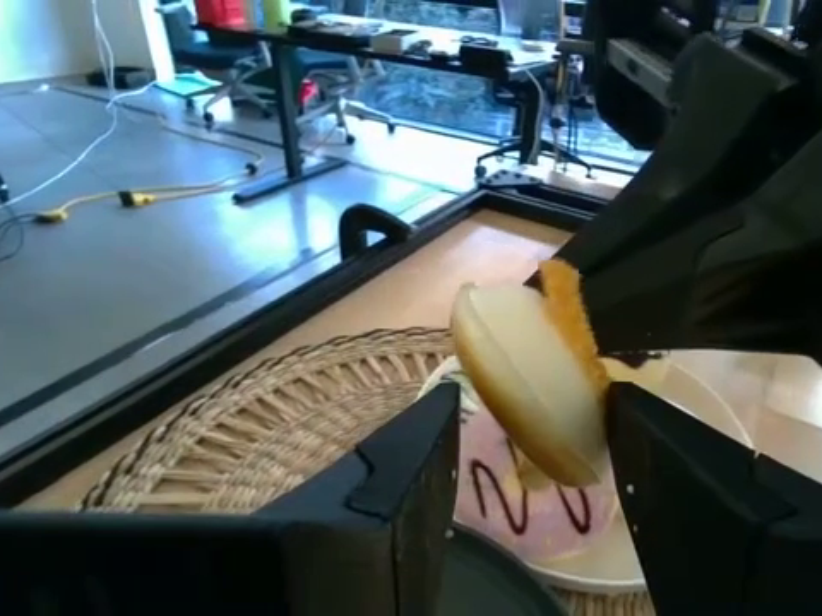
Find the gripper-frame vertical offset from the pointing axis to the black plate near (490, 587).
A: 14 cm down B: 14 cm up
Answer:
A
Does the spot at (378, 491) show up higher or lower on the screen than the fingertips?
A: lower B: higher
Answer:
A
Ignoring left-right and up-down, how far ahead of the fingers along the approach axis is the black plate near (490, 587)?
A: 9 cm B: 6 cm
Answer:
A
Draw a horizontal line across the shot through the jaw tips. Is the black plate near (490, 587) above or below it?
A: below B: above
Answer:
A
